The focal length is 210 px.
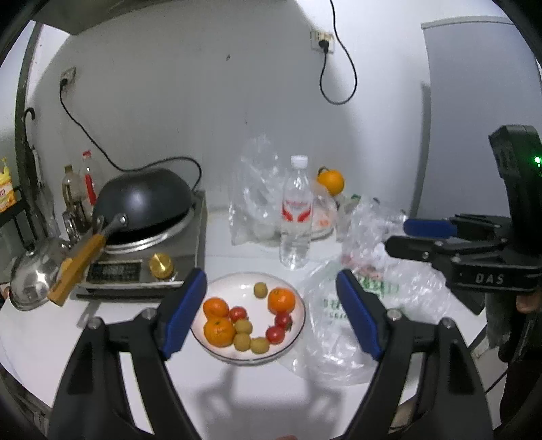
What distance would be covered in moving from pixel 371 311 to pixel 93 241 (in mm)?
437

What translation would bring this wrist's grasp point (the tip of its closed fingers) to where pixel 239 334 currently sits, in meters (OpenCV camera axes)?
(-0.040, 0.124, 0.119)

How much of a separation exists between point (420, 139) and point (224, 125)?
90.9 centimetres

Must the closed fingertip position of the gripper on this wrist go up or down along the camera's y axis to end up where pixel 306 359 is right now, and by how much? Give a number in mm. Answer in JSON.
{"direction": "down", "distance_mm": 152}

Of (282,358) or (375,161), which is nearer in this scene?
(282,358)

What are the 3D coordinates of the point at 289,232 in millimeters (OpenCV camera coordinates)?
(40, 27, 399)

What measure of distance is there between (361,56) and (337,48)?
0.112 metres

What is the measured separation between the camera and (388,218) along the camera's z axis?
1.253ft

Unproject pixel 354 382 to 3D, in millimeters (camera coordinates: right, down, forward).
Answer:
(111, 214, 190)

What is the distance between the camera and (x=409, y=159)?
79.8 cm

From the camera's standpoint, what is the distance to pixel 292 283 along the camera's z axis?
0.391 meters

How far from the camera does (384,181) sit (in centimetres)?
81.9

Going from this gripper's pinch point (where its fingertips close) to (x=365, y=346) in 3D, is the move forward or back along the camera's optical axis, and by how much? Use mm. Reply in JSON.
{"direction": "back", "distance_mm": 63}

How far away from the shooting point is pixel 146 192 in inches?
15.93

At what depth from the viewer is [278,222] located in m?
0.459

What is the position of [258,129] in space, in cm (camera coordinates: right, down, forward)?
(-3.4, -29.6, 64.3)

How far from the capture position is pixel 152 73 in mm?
480

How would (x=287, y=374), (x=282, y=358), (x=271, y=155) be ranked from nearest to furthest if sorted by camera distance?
(x=287, y=374)
(x=282, y=358)
(x=271, y=155)

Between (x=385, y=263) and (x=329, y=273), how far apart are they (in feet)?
0.404

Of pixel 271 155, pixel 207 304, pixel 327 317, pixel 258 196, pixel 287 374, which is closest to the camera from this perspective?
pixel 287 374

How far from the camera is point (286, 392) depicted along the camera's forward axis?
0.624ft

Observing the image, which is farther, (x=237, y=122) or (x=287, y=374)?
(x=237, y=122)

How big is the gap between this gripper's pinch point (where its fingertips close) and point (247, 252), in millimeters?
362

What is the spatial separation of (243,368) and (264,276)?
0.172 meters

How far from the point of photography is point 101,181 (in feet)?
1.680

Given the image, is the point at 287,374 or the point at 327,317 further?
the point at 327,317

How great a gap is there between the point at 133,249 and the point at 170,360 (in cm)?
21.8
